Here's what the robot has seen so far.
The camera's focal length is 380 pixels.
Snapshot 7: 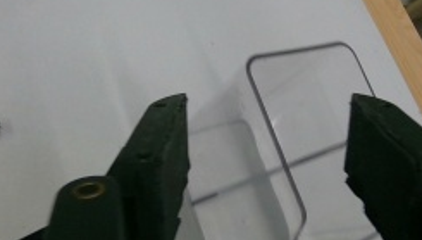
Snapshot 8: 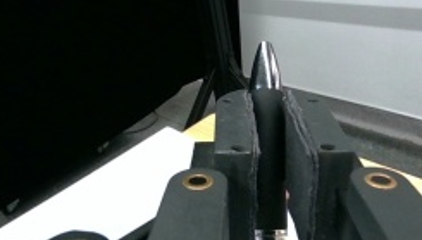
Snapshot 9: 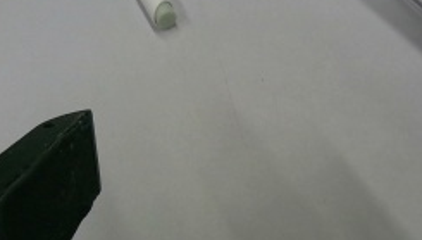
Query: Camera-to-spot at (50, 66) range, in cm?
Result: ~18.4 cm
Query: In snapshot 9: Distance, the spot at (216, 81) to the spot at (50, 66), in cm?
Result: ~8.2 cm
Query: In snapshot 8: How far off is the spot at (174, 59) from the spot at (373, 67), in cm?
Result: ~75.4 cm
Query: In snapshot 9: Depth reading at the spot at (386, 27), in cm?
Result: ~16.7 cm
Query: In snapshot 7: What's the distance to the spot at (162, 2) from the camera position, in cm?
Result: ~26.0 cm
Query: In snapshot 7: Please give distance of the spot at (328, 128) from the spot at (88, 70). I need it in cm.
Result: ~14.1 cm
